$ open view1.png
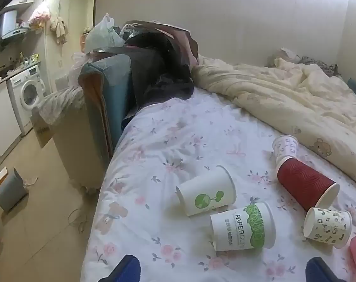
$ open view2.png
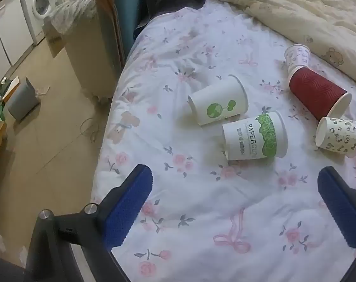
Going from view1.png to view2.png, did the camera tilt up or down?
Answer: down
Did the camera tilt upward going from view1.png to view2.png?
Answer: no
